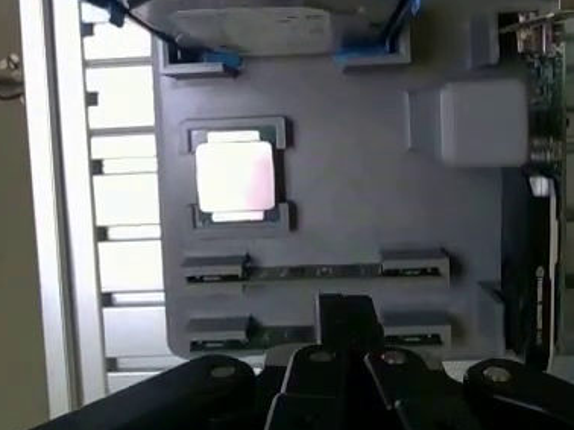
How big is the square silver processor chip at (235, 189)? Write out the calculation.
Real size: about 4.4 cm
Edges: (233, 141), (237, 221)
Apparent size = sqrt((237 - 233)^2 + (221 - 141)^2) = 80 px
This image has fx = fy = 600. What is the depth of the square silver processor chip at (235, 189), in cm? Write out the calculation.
Depth = focal length * real size / apparent size = 600 * 4.4 / 80 = 33.0 cm
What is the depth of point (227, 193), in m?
0.327
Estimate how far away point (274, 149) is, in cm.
32.7
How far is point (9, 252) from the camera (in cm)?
121.7
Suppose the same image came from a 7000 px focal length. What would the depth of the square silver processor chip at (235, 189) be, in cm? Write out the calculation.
Depth = focal length * real size / apparent size = 7000 * 4.4 / 80 = 385.0 cm
